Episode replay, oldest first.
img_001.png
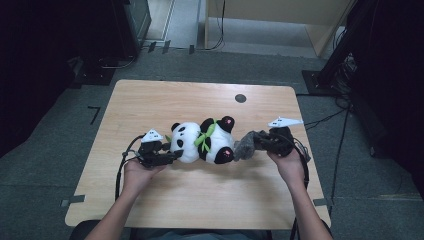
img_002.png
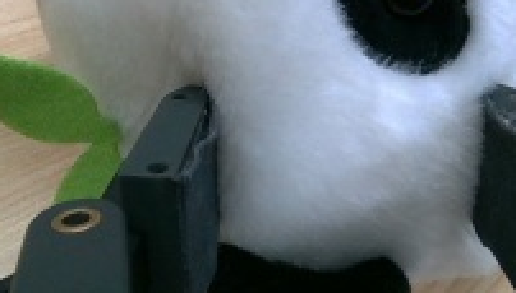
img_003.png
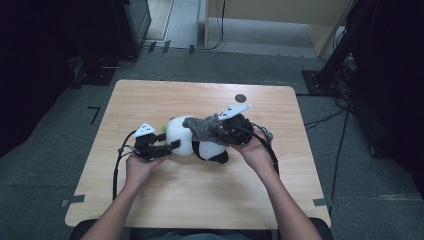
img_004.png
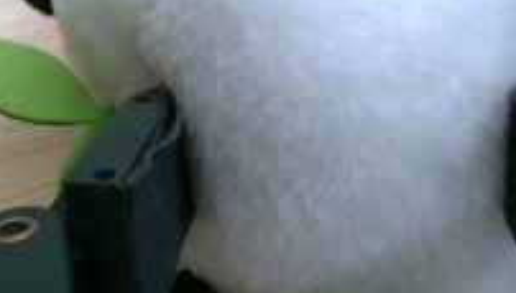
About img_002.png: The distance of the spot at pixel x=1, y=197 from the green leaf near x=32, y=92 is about 3.0 cm.
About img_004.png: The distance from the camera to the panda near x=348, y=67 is 9.1 cm.
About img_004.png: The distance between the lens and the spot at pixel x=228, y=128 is 8.7 cm.
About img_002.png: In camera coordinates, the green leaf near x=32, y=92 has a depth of 14.4 cm.
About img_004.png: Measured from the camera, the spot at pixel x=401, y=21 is 9.3 cm away.
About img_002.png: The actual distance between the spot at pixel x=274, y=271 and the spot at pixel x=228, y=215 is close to 1.5 cm.
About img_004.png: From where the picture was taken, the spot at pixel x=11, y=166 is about 16.4 cm away.
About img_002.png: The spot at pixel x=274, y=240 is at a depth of 10.8 cm.
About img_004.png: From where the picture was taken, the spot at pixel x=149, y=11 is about 9.2 cm away.
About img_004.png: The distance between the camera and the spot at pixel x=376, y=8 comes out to 9.3 cm.
